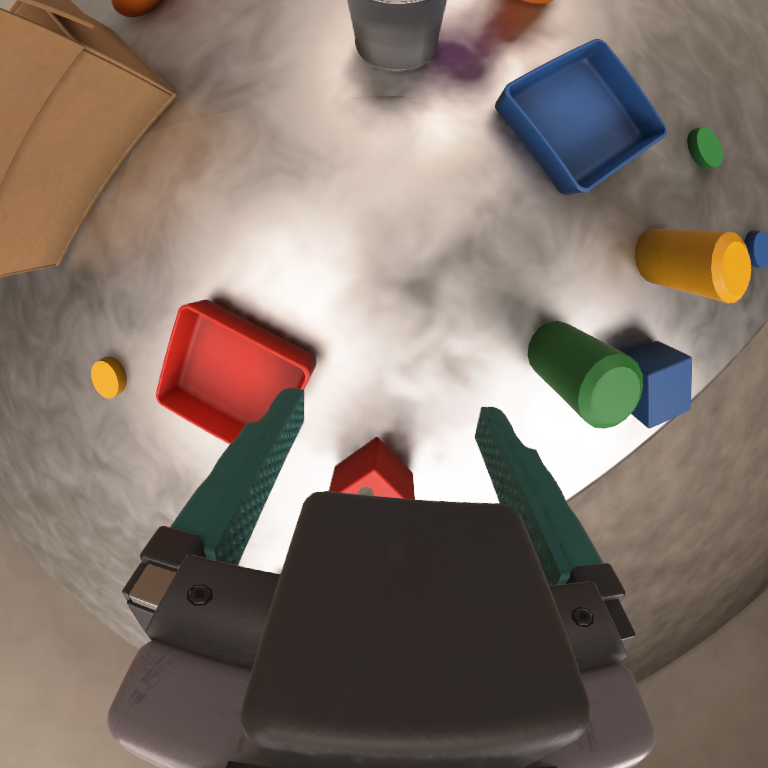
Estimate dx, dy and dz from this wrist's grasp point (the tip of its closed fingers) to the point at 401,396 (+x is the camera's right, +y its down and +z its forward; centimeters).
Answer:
(1.0, -0.4, 12.0)

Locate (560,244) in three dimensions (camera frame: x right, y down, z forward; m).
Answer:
(0.133, -0.105, 0.241)

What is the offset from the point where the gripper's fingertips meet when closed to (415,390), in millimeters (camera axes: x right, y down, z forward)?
(21, -9, 118)

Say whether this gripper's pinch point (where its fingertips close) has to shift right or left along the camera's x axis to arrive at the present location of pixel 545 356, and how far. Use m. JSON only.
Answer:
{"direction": "right", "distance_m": 0.109}

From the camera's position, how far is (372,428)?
299mm

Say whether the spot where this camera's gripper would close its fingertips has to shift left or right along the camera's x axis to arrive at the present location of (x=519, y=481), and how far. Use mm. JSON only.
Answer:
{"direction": "right", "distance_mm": 40}

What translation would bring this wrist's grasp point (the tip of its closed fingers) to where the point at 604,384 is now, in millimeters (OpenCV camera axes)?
(120, -14, 12)

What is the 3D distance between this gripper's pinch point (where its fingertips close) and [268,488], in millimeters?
72

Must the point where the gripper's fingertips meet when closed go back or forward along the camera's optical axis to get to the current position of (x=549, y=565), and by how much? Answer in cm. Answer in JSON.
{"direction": "back", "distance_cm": 8.9}

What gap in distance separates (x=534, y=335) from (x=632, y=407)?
0.329 ft

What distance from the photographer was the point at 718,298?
164mm

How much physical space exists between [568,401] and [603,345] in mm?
41

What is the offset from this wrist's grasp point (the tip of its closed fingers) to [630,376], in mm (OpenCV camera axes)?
(138, -18, 10)

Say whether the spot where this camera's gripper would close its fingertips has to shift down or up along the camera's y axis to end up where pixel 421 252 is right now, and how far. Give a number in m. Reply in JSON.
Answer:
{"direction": "up", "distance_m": 0.107}

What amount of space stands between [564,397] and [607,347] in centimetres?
4.2

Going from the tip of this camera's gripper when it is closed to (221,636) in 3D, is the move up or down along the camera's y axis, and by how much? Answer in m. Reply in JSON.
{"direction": "down", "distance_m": 0.025}

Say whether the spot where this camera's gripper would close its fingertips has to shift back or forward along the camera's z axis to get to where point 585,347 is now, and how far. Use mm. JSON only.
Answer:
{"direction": "forward", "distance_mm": 33}

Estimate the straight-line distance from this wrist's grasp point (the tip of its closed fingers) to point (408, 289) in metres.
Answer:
0.123

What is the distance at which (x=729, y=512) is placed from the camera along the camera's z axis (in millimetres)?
1404

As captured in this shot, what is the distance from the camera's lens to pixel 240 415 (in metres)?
0.295
